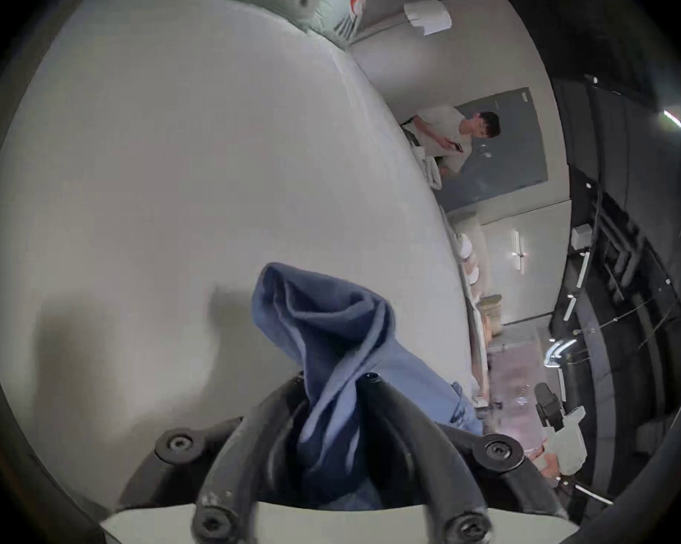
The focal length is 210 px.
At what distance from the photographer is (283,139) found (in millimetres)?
201

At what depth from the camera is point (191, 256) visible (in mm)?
109

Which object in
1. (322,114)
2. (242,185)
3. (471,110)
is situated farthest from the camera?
(471,110)

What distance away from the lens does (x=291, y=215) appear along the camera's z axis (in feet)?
0.614

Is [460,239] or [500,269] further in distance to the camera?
[500,269]

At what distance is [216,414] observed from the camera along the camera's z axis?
0.312 ft

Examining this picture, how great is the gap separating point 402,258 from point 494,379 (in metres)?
7.413

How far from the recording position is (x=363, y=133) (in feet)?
1.446

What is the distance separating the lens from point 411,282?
16.36 inches

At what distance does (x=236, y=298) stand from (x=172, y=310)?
4.4 centimetres

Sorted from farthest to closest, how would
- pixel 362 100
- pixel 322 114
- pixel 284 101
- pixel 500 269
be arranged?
1. pixel 500 269
2. pixel 362 100
3. pixel 322 114
4. pixel 284 101

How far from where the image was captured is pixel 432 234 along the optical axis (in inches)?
31.63

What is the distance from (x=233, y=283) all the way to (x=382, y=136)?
27.22 inches

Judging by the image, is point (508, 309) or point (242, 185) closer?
point (242, 185)

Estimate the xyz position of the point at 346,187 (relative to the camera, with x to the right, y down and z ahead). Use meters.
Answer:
(0.009, -0.121, 0.288)

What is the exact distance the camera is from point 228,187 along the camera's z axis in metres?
0.139

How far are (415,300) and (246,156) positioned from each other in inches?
14.79

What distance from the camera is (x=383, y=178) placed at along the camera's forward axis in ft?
1.475

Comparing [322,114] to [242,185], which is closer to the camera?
[242,185]

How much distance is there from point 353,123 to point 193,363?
1.670 ft

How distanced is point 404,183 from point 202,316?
679mm

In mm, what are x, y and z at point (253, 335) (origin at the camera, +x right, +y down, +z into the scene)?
(-57, 42, 128)

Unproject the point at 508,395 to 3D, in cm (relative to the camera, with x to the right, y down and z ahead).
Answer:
(484.9, 358.0, 415.2)
